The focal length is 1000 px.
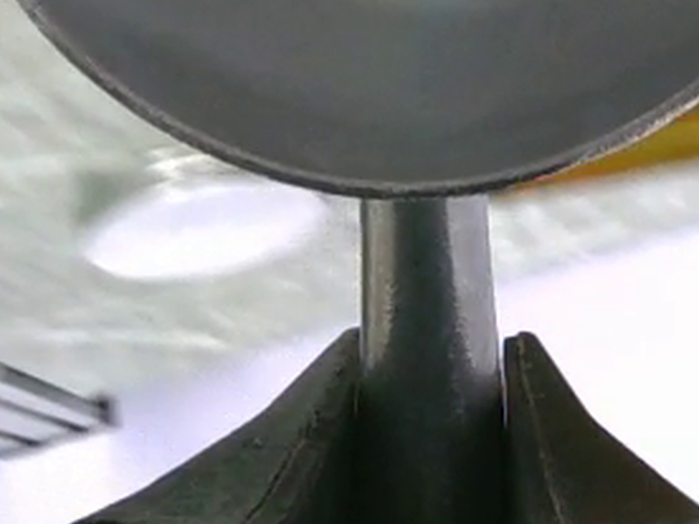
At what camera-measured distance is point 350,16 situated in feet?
0.359

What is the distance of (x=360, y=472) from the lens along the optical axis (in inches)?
4.75

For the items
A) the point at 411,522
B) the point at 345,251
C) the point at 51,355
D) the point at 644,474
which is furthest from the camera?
the point at 51,355

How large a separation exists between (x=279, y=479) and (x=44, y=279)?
0.328 meters

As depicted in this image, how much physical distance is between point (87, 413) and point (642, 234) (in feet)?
1.096

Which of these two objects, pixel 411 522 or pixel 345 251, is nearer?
pixel 411 522

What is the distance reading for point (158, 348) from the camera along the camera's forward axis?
0.519 metres

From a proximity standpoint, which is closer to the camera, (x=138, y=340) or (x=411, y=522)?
(x=411, y=522)

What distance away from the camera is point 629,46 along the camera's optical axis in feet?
0.337

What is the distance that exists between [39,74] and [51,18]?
180 millimetres

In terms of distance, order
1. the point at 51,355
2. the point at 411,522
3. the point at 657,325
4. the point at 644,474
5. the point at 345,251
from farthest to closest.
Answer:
the point at 657,325, the point at 51,355, the point at 345,251, the point at 411,522, the point at 644,474

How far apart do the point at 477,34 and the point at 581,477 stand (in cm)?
4.9

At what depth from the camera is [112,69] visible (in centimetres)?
10.2

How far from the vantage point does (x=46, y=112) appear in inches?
11.34

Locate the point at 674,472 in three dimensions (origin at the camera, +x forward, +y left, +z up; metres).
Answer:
(0.556, -0.186, -0.121)

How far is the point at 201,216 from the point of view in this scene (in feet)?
1.162

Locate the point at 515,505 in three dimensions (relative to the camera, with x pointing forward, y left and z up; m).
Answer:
(0.115, -0.019, -0.028)

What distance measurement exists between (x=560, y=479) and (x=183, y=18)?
6.0 cm

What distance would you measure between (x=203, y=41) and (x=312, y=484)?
0.047 metres

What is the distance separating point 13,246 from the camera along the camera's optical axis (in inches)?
14.42

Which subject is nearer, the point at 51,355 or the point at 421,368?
the point at 421,368

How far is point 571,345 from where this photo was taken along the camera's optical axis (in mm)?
586

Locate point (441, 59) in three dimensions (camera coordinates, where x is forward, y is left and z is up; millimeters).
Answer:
(108, -10, 22)
